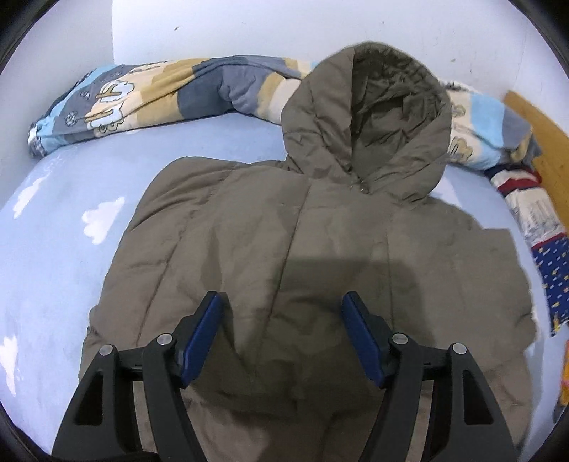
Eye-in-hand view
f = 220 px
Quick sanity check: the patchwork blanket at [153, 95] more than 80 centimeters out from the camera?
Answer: No
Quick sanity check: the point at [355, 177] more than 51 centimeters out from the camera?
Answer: No
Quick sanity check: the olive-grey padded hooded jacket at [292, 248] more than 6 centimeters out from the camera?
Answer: Yes
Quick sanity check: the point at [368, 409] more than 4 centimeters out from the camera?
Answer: Yes
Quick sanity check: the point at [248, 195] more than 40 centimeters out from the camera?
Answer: No
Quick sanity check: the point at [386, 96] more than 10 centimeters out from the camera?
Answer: Yes
